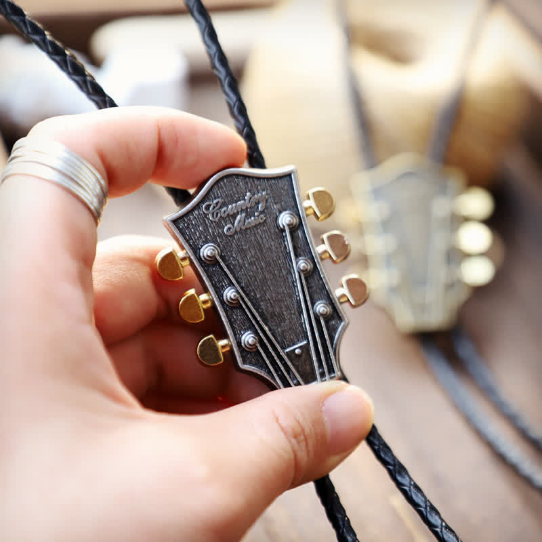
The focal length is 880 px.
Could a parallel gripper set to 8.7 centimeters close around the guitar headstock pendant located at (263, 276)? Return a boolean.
true
